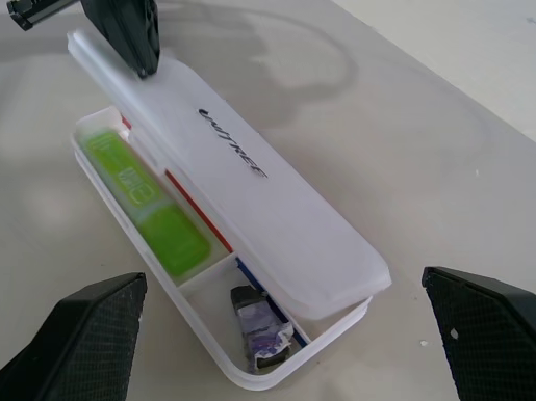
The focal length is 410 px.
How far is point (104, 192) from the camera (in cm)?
24.3
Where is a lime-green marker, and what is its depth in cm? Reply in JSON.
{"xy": [172, 236], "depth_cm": 22.6}
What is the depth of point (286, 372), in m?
0.194
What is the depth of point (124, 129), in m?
0.270
